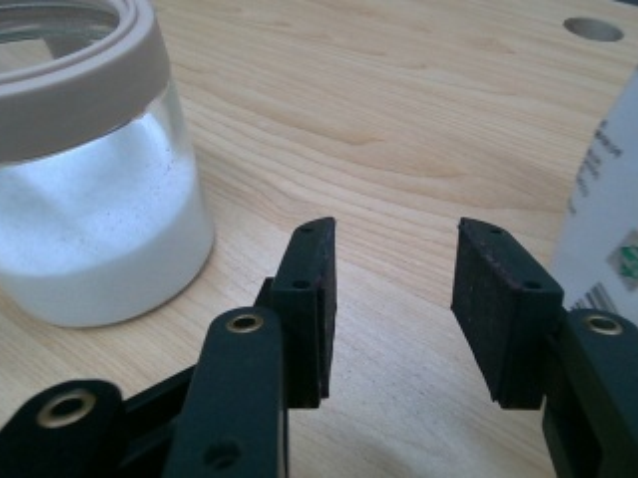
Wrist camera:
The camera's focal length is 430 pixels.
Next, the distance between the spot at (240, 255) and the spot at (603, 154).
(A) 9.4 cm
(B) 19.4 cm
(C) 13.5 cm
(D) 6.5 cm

C

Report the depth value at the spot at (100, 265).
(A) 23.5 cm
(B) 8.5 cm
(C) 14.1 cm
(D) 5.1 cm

C

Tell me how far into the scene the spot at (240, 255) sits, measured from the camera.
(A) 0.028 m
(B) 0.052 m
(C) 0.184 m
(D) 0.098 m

C

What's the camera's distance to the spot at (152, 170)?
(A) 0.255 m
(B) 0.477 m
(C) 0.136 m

C

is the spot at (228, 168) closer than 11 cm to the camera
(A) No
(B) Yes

A

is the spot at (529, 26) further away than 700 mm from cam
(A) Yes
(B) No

B

